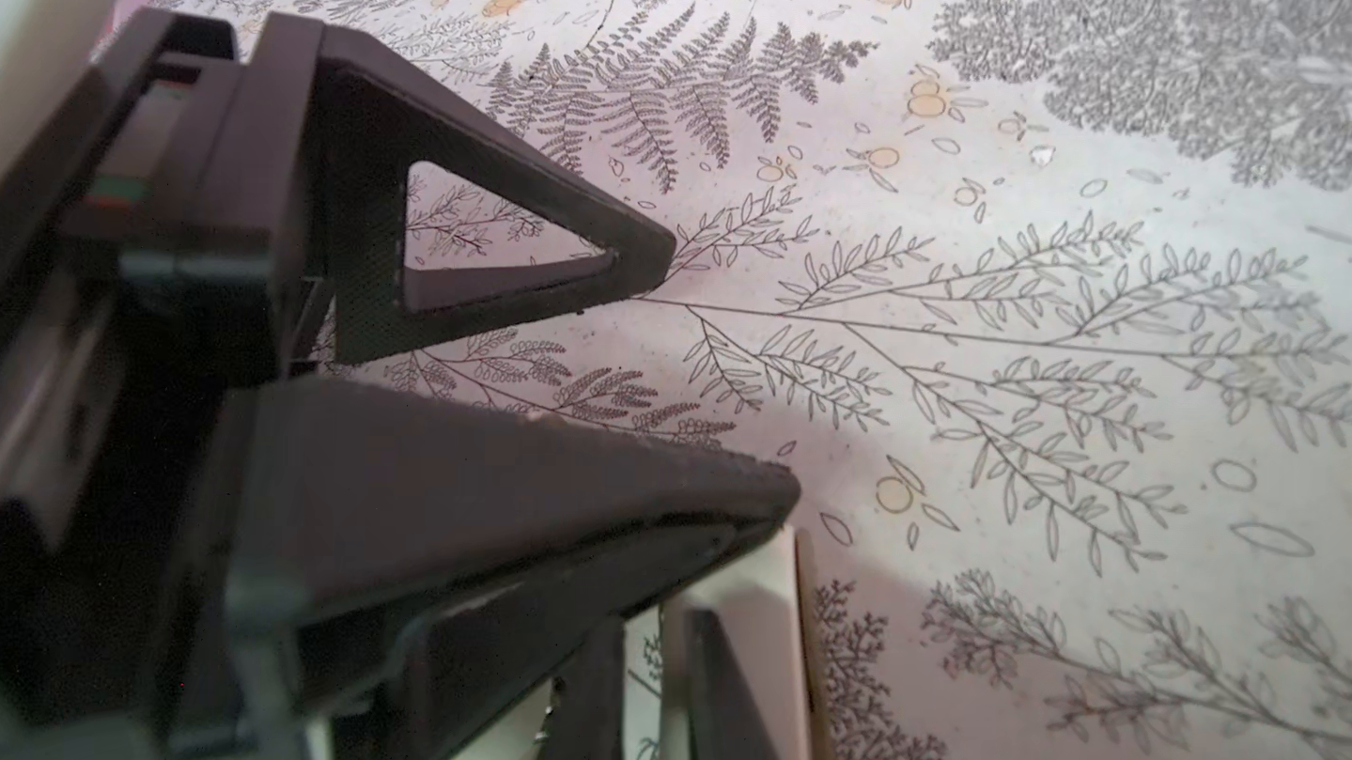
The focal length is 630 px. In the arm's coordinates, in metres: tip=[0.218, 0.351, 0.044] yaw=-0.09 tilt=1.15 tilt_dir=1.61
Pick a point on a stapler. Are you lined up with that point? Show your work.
Stapler: pixel (784, 601)
Going straight down, the gripper lands at: (647, 652)
Gap right in the picture ≈ 0.020 m
Gap up in the picture ≈ 0.008 m
Picture right, in the arm's axes = (cos(yaw), sin(yaw)) = (cos(-0.09), sin(-0.09)) = (0.996, -0.090)
Picture up, in the arm's axes = (-sin(yaw), cos(yaw)) = (0.090, 0.996)
Move = gap right * picture right + gap up * picture up = 0.020 * (0.996, -0.090) + 0.008 * (0.090, 0.996) = (0.021, 0.006) m
Goal = tip + move = (0.218, 0.351) + (0.021, 0.006) = (0.239, 0.357) m
Length of the move = sqrt(0.021^2 + 0.006^2) = 0.022 m
Lined up (within 0.02 m)? 0.022 >= 0.02, so no
